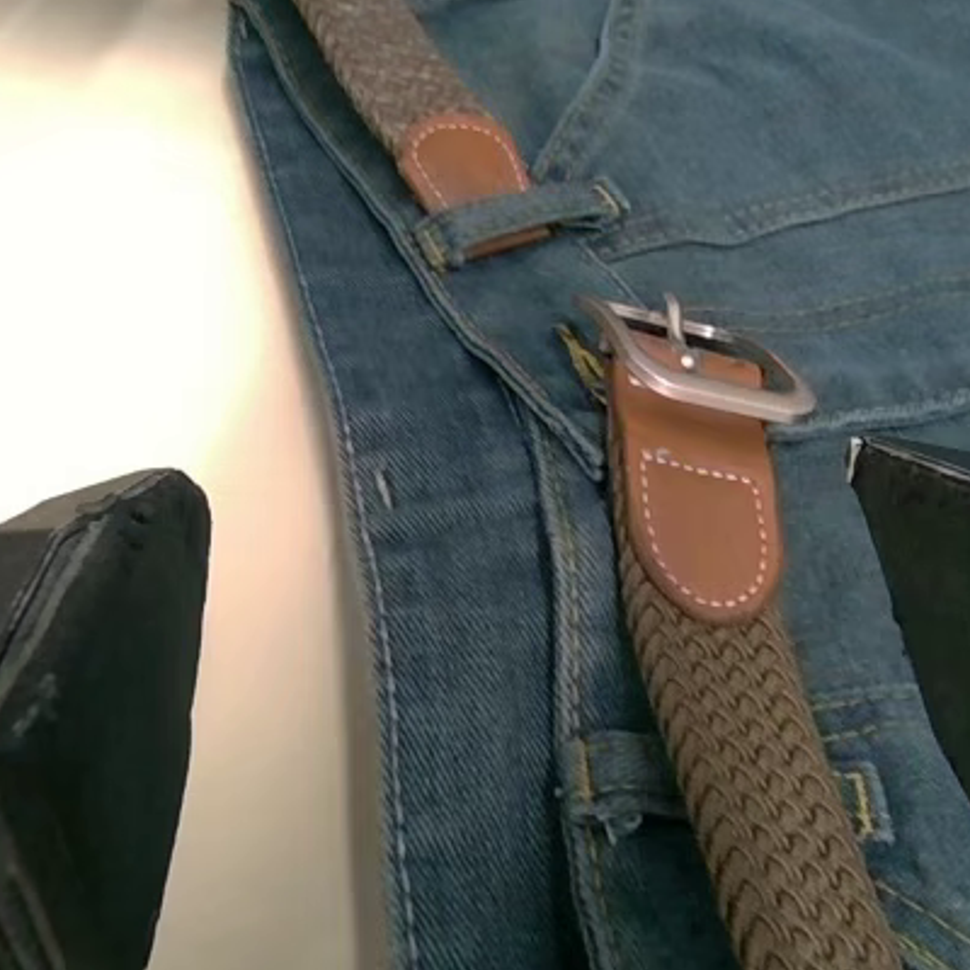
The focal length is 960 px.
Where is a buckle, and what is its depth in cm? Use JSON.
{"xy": [784, 398], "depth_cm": 17.3}
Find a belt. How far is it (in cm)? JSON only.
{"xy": [692, 391], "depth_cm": 16.7}
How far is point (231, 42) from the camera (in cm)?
27.8
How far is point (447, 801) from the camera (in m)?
0.139
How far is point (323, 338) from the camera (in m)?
0.204
